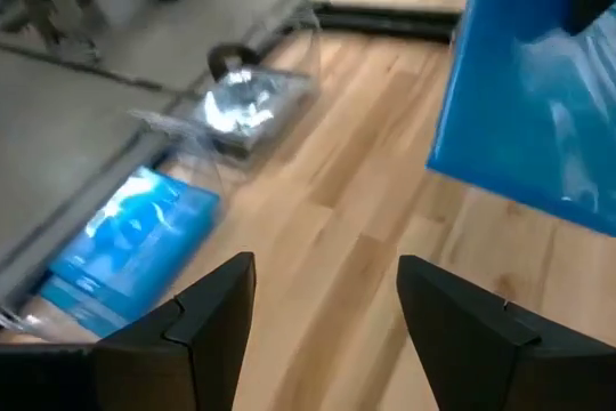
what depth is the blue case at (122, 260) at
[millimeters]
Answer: 417 mm from the camera.
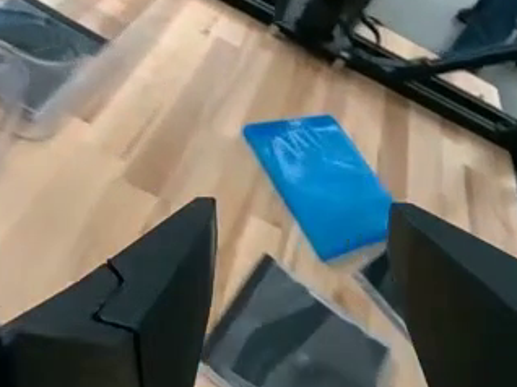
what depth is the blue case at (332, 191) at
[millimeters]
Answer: 593 mm from the camera.
